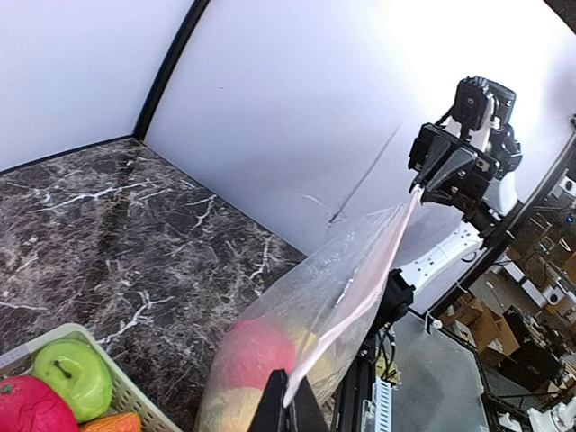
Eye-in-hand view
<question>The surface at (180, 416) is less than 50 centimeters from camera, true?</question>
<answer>yes</answer>
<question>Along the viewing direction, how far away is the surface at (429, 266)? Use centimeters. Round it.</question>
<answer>56</answer>
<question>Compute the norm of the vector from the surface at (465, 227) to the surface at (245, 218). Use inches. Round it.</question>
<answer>20</answer>
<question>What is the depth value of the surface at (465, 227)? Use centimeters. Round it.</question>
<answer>57</answer>
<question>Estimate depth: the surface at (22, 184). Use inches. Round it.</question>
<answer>16</answer>
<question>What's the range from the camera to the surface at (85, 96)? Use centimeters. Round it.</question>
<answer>54</answer>
